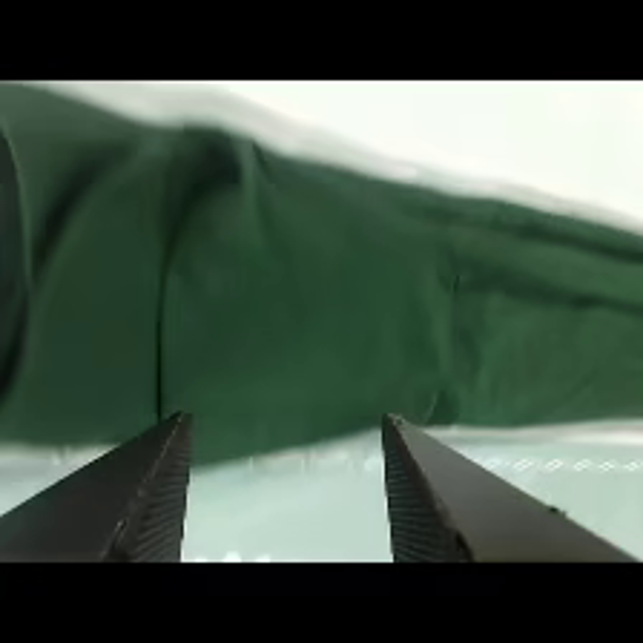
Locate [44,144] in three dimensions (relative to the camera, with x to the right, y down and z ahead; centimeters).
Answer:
(-10.8, -7.9, 29.1)

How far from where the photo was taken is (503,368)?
454 millimetres

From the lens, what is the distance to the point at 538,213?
0.462m

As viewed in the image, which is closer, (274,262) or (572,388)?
(274,262)

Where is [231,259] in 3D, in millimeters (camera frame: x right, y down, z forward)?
(-34, -36, 340)

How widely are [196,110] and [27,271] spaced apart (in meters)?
0.112

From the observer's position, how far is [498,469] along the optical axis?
47.7cm

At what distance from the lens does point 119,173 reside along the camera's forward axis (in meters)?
0.309

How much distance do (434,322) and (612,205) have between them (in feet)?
0.658

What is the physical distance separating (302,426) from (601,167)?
0.300 metres

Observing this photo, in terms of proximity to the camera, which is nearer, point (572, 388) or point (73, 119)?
point (73, 119)

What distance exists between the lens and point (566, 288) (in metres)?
0.476

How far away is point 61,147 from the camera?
296 mm

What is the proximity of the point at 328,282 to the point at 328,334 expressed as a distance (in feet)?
0.092

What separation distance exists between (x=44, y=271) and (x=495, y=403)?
29.5 centimetres

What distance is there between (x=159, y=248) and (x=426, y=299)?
0.165m

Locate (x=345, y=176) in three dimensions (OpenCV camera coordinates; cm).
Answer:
(2.5, -8.6, 37.9)

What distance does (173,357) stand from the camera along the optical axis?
1.093 feet

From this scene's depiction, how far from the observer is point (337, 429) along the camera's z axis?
39.6 cm

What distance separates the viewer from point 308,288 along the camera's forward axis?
367mm
